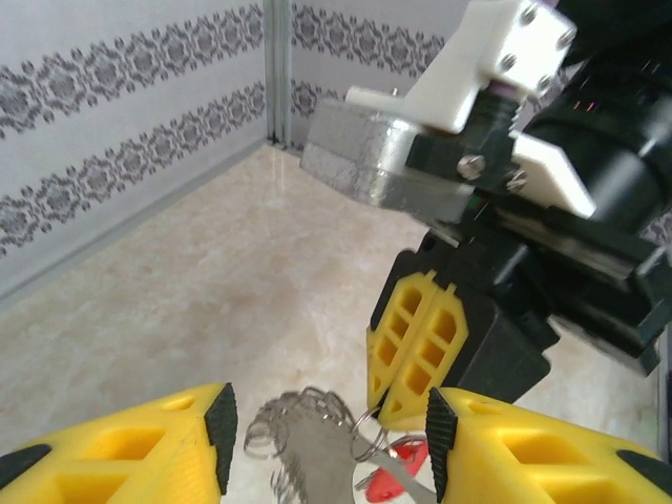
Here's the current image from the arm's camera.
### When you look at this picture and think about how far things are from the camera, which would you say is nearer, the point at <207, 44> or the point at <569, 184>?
The point at <569, 184>.

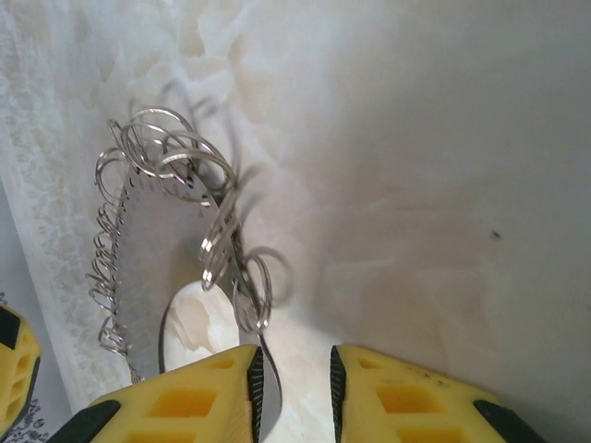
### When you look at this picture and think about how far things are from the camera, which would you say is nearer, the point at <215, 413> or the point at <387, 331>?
The point at <215, 413>.

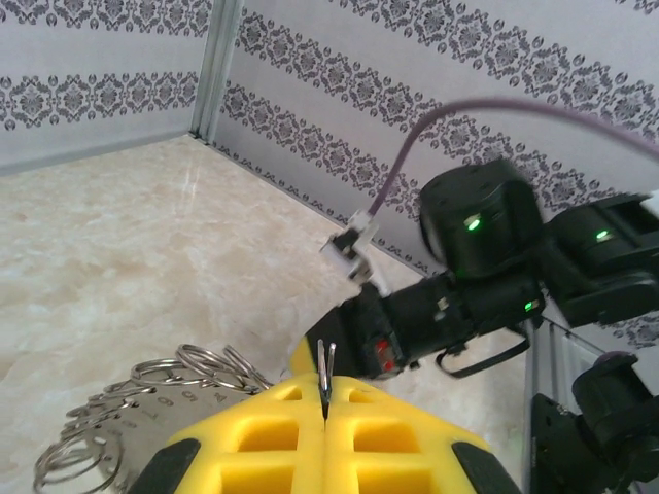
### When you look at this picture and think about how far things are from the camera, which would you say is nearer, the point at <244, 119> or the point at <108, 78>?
The point at <108, 78>.

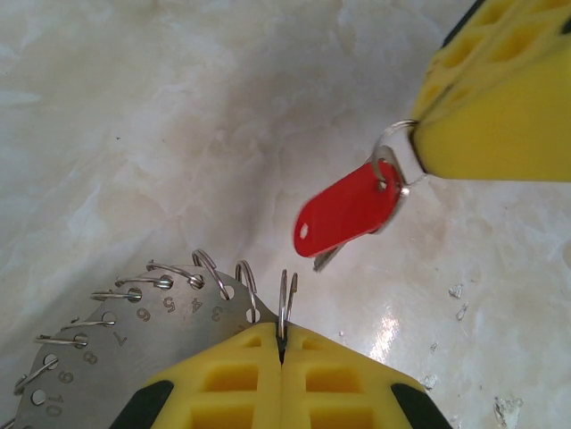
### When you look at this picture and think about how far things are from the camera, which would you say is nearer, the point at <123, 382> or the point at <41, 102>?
The point at <123, 382>.

